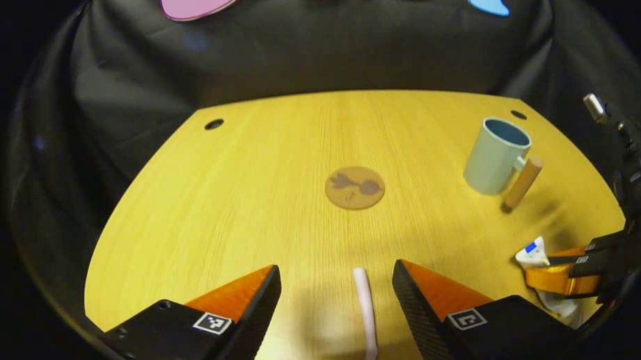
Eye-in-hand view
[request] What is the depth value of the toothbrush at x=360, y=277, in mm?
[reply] 179 millimetres
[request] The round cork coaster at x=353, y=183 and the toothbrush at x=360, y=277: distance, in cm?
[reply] 13.3 centimetres
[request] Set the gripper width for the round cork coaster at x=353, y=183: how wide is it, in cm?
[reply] 7.2 centimetres
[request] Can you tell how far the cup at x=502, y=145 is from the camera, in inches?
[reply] 7.4 inches
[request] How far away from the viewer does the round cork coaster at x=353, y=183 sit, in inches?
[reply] 10.9 inches
